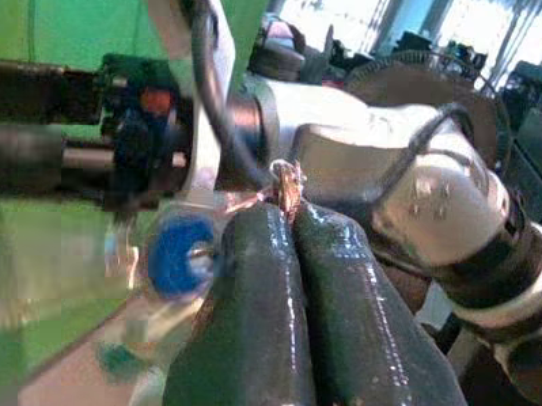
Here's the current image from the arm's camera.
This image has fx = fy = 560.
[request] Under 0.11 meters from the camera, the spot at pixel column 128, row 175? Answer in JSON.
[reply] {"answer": false}
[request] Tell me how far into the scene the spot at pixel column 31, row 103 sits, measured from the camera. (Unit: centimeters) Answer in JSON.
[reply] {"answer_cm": 25.6}
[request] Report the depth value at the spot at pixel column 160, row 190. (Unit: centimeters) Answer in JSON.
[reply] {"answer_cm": 22.9}
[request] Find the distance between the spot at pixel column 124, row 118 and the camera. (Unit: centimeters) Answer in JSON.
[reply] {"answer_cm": 23.0}
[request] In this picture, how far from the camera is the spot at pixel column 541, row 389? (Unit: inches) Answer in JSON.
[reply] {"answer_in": 13.2}
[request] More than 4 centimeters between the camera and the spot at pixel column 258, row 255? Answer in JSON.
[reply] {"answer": true}
